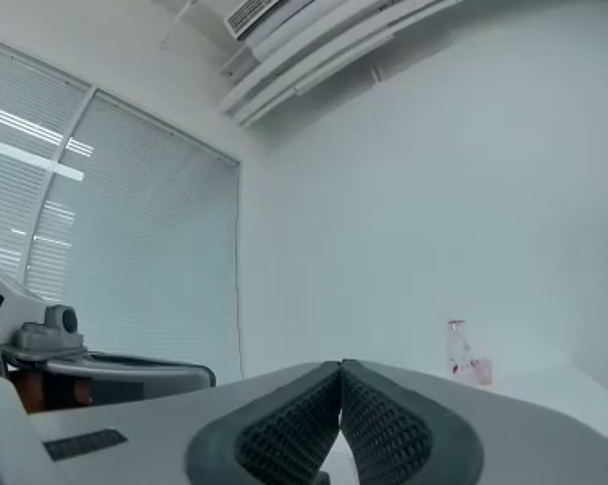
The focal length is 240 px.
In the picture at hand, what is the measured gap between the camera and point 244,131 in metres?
2.020

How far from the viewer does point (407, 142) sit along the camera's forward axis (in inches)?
51.10

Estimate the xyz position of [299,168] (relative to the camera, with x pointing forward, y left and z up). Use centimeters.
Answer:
(185.4, 4.6, 57.5)

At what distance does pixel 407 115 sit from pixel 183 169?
1.476 m

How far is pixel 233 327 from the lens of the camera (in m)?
1.453

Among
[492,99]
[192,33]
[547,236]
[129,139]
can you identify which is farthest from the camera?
[192,33]

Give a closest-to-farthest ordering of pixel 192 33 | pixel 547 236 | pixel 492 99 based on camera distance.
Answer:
pixel 547 236, pixel 492 99, pixel 192 33

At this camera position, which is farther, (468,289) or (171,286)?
(171,286)

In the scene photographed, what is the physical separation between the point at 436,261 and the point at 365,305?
0.440 m

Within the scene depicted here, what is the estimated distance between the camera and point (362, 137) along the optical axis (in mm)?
1524

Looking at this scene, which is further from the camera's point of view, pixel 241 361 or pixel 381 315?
pixel 241 361

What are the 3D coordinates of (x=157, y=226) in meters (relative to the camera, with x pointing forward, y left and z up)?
(1.298, 0.827, 0.088)

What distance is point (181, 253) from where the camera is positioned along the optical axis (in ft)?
4.475

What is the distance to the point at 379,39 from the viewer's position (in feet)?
4.306

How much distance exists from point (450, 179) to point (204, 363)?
165.1 cm

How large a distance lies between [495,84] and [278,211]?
1709mm

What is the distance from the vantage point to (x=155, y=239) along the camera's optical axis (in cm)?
126.9

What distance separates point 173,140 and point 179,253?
0.761 m

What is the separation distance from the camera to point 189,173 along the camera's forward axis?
1540 mm

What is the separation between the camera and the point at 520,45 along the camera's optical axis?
893 millimetres

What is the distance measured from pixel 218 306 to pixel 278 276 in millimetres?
466

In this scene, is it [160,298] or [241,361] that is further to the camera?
[241,361]

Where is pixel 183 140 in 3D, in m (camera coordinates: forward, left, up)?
(1.553, 0.843, 0.686)
